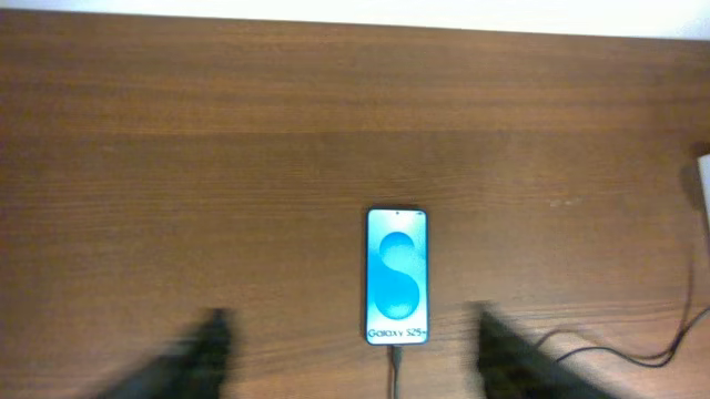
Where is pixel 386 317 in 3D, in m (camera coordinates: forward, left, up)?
(0.420, -0.036, -0.137)

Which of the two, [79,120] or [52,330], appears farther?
[79,120]

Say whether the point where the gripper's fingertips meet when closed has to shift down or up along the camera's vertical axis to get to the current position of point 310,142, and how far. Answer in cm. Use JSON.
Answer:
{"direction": "up", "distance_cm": 10.4}

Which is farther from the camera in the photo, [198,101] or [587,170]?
[587,170]

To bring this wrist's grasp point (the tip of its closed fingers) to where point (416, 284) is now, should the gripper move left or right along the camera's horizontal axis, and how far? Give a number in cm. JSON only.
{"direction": "right", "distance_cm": 7.3}

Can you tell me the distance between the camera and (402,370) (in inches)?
16.61

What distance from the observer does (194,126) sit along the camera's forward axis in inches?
16.52

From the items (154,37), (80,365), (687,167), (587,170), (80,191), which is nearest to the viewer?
(80,365)

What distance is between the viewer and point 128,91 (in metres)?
0.41

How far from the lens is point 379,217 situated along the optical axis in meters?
0.43

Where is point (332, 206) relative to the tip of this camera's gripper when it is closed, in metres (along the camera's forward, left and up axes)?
(0.339, 0.027, 0.026)

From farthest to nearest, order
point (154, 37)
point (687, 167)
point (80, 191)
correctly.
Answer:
1. point (687, 167)
2. point (154, 37)
3. point (80, 191)

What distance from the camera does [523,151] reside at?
49.2 centimetres

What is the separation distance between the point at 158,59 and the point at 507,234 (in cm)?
48.4

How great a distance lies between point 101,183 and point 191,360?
412 mm

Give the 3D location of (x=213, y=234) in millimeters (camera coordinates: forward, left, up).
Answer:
(407, 161, -39)

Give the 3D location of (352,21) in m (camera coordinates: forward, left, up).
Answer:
(0.471, 0.005, 0.235)

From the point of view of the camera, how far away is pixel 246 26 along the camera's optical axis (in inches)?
17.58

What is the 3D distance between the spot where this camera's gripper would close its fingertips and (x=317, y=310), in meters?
0.34

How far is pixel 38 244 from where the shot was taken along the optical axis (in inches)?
14.73

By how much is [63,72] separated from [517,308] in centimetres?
60.9

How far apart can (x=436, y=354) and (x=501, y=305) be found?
0.345 feet

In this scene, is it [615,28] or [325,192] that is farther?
[615,28]

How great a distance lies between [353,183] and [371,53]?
0.17 m

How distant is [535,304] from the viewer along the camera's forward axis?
1.519ft

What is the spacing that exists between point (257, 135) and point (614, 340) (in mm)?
535

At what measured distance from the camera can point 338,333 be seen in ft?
1.36
